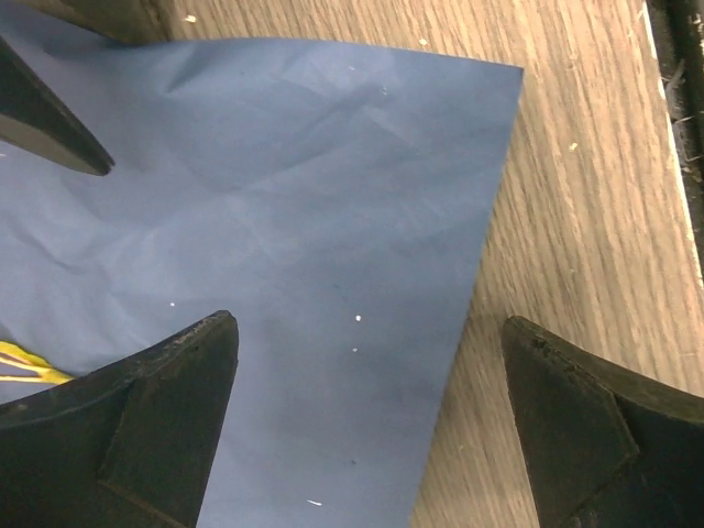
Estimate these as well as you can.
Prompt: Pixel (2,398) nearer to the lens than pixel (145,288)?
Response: no

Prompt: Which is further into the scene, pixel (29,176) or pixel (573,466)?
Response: pixel (29,176)

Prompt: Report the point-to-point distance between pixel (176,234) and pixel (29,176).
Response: 67 millimeters

